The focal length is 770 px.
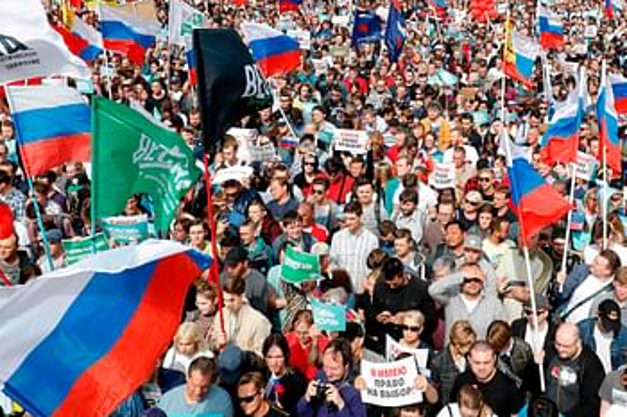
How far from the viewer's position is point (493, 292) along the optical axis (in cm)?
651

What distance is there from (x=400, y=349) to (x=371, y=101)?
10.9 metres

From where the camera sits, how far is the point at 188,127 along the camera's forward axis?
550 inches

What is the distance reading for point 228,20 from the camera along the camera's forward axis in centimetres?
2427

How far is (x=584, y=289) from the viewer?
6.70 meters

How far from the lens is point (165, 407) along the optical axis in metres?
5.48

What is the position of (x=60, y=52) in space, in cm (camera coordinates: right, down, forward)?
(-221, -140, 712)

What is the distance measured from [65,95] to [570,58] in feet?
45.8

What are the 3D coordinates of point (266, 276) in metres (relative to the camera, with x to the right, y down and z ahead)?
(-0.44, 0.66, 8.02)

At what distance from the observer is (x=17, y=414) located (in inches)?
237

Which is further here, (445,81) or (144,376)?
(445,81)

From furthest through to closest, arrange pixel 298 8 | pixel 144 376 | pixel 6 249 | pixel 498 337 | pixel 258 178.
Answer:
pixel 298 8 → pixel 258 178 → pixel 6 249 → pixel 498 337 → pixel 144 376

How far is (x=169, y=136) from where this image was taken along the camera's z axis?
710 cm

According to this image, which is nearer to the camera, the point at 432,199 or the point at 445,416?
the point at 445,416

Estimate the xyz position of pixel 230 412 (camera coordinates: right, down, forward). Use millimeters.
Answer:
(-515, 1320, 5430)

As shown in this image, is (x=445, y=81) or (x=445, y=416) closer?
(x=445, y=416)

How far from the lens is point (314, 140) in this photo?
12.6m

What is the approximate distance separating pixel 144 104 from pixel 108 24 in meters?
1.62

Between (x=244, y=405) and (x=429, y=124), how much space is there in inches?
318

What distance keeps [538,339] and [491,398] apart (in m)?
0.92

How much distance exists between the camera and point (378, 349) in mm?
6906

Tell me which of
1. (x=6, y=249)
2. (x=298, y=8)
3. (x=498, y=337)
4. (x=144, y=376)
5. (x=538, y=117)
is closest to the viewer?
(x=144, y=376)

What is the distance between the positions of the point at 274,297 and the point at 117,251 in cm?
292
